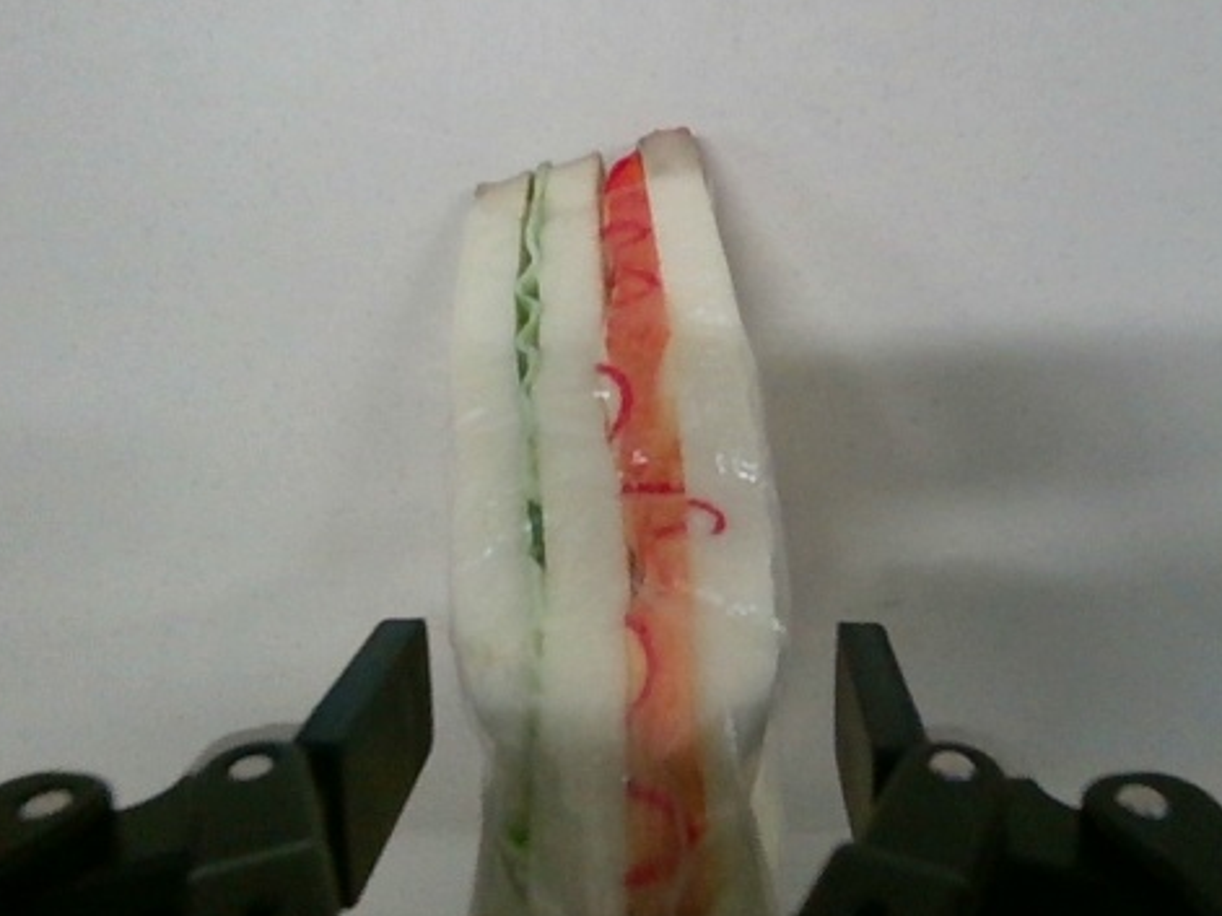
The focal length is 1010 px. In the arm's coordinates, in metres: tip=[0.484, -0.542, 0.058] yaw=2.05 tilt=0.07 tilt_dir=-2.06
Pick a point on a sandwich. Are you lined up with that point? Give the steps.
Sandwich: pixel (613, 530)
Where the gripper would land: (638, 659)
Gap right in the picture ≈ -0.001 m
Gap up in the picture ≈ 0.026 m
Picture right, in the arm's axes = (cos(yaw), sin(yaw)) = (cos(2.05), sin(2.05)) = (-0.461, 0.887)
Picture up, in the arm's axes = (-sin(yaw), cos(yaw)) = (-0.887, -0.461)
Move = gap right × picture right + gap up × picture up = -0.001 × (-0.461, 0.887) + 0.026 × (-0.887, -0.461) = (-0.023, -0.013) m
New position = tip + move = (0.484, -0.542) + (-0.023, -0.013) = (0.461, -0.555) m
Distance to move = √((-0.023)² + (-0.013)²) = 0.026 m
Lined up (within 0.02 m)? 0.026 ≥ 0.02, so no
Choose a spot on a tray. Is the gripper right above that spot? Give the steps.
Tray: pixel (1174, 92)
Where the gripper would land: (638, 659)
Gap right in the picture ≈ 0.105 m
Gap up in the picture ≈ 0.096 m
Picture right, in the arm's axes = (cos(yaw), sin(yaw)) = (cos(2.05), sin(2.05)) = (-0.461, 0.887)
Picture up, in the arm's axes = (-sin(yaw), cos(yaw)) = (-0.887, -0.461)
Move = gap right × picture right + gap up × picture up = 0.105 × (-0.461, 0.887) + 0.096 × (-0.887, -0.461) = (-0.134, 0.049) m
New position = tip + move = (0.484, -0.542) + (-0.134, 0.049) = (0.350, -0.493) m
Distance to move = √((-0.134)² + 0.049²) = 0.143 m
Lined up (within 0.02 m)? 0.143 ≥ 0.02, so no
